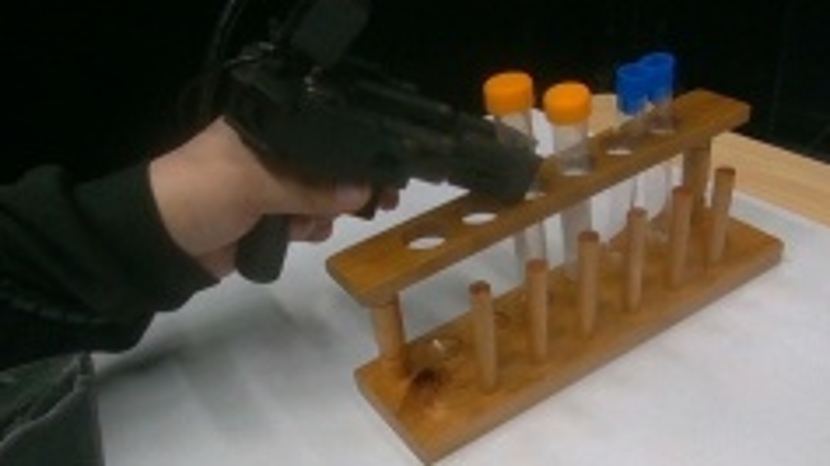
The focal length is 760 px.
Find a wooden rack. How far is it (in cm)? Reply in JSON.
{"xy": [450, 383], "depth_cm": 37.3}
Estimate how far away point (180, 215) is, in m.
0.344
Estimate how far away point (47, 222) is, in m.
0.335
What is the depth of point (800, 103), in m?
1.483
